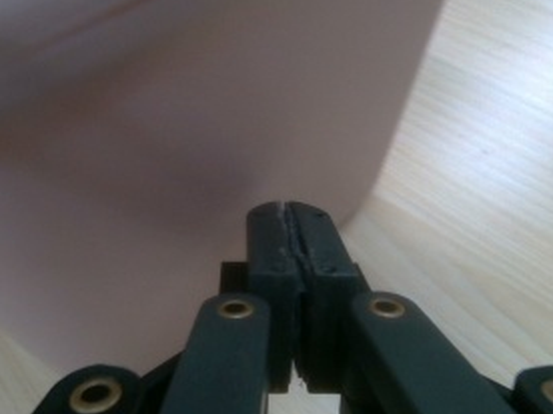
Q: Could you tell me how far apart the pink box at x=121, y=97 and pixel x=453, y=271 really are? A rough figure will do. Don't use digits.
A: six inches
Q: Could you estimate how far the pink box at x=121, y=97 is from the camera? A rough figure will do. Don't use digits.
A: three inches
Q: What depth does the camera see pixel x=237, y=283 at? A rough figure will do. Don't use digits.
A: three inches
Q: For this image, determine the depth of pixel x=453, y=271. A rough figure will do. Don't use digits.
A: seven inches
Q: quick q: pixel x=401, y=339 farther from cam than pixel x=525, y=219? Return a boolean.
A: false
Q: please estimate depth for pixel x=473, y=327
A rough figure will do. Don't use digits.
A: seven inches
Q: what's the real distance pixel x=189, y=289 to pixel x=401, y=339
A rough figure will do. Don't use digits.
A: three inches
